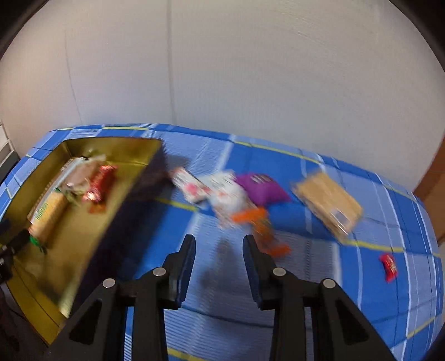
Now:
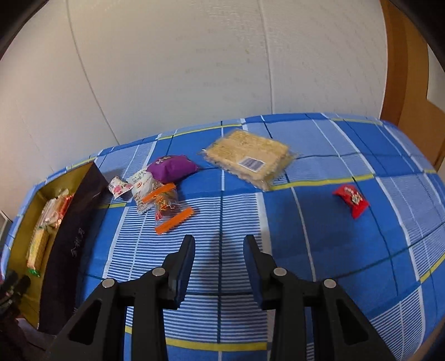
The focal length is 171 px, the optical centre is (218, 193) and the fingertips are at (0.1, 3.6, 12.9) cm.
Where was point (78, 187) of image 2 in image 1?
[143, 169]
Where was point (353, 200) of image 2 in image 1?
[391, 268]
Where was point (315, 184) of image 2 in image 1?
[370, 247]
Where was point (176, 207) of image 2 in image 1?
[274, 240]
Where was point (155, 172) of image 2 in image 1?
[252, 191]
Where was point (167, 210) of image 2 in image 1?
[267, 241]
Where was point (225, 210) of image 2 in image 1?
[310, 254]
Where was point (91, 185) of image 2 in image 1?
[151, 168]
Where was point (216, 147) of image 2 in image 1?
[309, 185]
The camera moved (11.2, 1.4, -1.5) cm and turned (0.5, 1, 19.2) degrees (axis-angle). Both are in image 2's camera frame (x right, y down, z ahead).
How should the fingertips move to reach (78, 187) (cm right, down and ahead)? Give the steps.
Same point in image 1: (143, 169)
Lens distortion: too large to triangulate
Estimated depth: about 18.4 cm
Right of the camera: about -20.0 cm
Down from the camera: about -1.0 cm
From the fingertips = (right, down, depth) - fingertips = (-20.0, -1.0, 18.4) - (0.1, 3.6, 12.9) = (-20.1, -4.6, 5.5) cm
Between the fingers? no
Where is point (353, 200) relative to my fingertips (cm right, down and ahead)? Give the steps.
Same point in image 1: (391, 268)
Lens distortion: too large to triangulate
Estimated depth: about 14.1 cm
Right of the camera: about 14.4 cm
Down from the camera: about 0.8 cm
From the fingertips = (right, down, depth) - fingertips = (14.4, 0.8, 14.1) - (0.1, 3.6, 12.9) = (14.3, -2.8, 1.2) cm
Between the fingers? no
